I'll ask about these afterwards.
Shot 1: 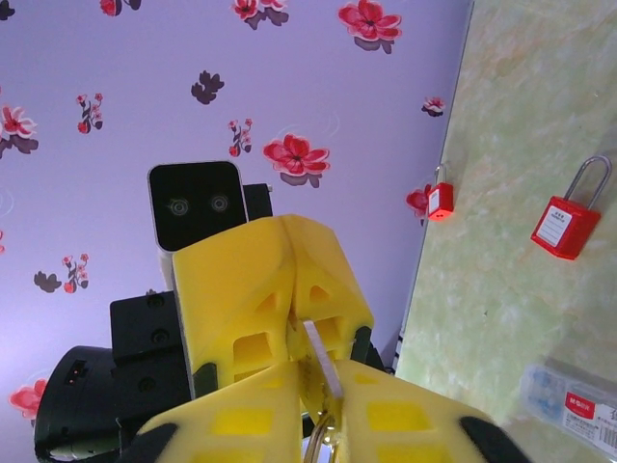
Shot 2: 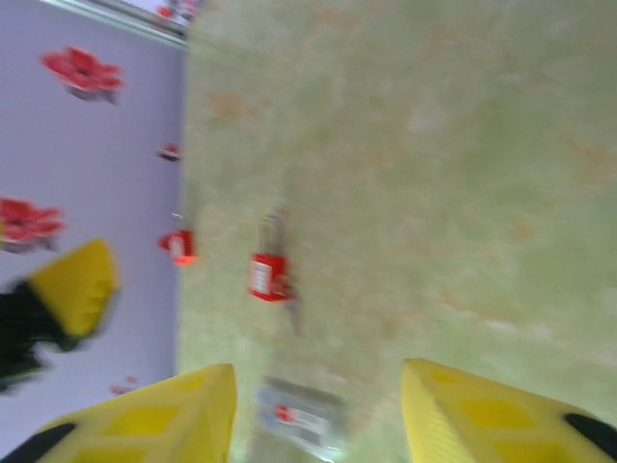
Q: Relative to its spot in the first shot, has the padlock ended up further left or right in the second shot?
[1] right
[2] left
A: [2] left
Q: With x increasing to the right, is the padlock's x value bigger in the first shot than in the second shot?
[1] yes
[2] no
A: [1] yes
